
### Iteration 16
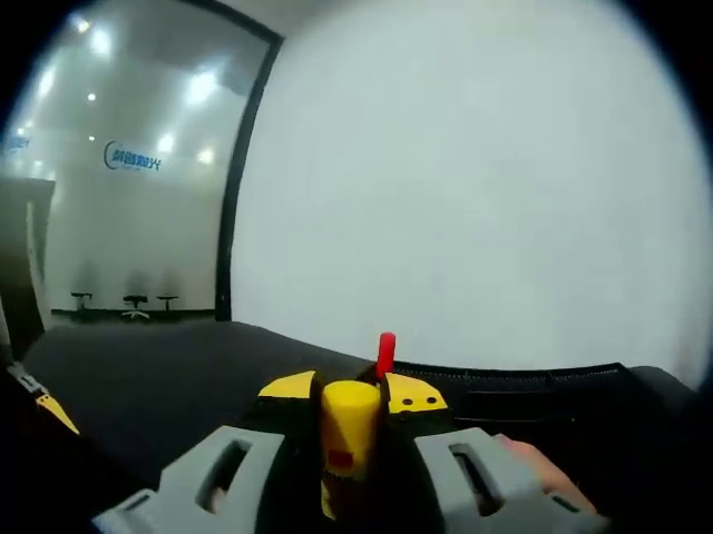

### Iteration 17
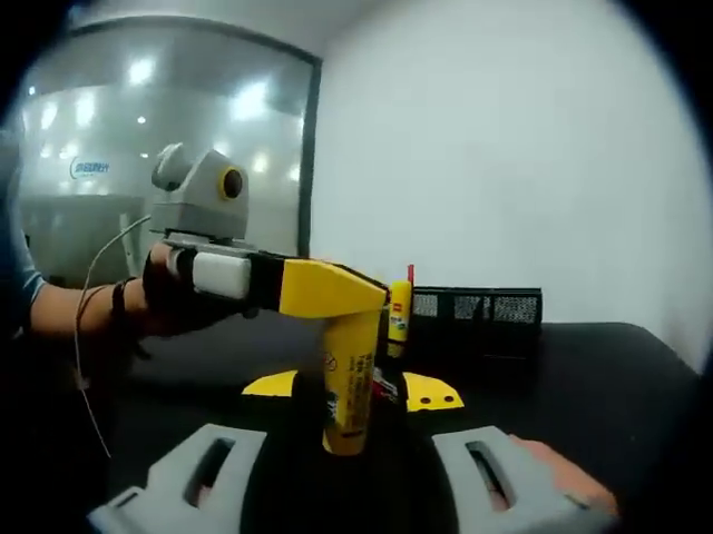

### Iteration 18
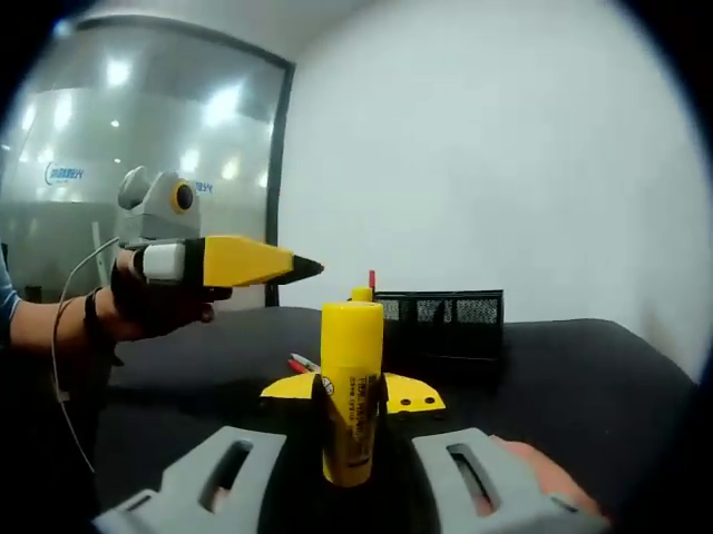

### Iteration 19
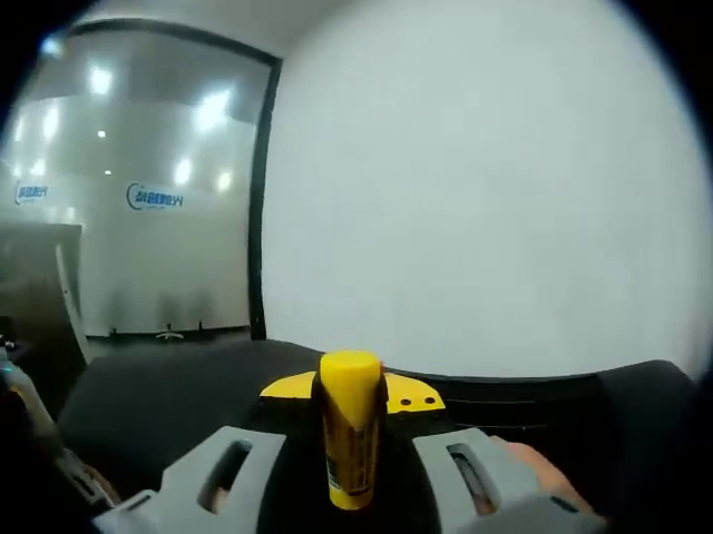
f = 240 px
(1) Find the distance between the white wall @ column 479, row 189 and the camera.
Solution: It's roughly 38.5 centimetres from the lens.
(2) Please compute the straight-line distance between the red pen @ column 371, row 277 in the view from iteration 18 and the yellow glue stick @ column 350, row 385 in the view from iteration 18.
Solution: Estimated: 27.1 centimetres.
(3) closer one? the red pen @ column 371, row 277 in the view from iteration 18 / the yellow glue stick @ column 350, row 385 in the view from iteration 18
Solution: The yellow glue stick is in front.
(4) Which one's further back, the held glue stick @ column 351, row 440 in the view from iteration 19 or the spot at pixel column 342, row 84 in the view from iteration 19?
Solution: The more distant is the spot at pixel column 342, row 84 in the view from iteration 19.
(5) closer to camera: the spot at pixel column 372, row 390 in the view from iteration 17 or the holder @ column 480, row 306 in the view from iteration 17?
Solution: The spot at pixel column 372, row 390 in the view from iteration 17.
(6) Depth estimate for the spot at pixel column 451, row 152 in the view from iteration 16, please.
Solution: Roughly 39.0 centimetres.
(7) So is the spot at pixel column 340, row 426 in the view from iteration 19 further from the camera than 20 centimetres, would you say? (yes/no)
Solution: No
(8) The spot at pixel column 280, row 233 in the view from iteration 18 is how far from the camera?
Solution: I'd estimate 105.2 centimetres.
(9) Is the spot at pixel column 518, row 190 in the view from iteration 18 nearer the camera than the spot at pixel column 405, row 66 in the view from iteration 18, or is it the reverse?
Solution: The spot at pixel column 518, row 190 in the view from iteration 18 is in front.
